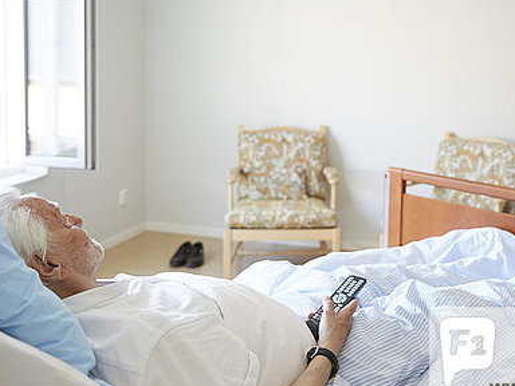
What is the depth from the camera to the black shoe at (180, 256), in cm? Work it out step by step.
Opposite edges: (185, 241), (175, 268)
Actual span across the line of sight ≈ 16.6 cm
Apparent span = √((185 − 175)² + (268 − 241)²) = 29 px
Focal length ≈ 880 px
Depth = focal length × actual span / apparent span = 880 × 16.6 / 29 = 503.7 cm
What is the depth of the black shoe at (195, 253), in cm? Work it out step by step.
Opposite edges: (195, 242), (195, 268)
Actual span across the line of sight ≈ 15.5 cm
Apparent span = 268 − 242 = 26 px
Depth = focal length × actual span / apparent span = 880 × 15.5 / 26 = 524.6 cm
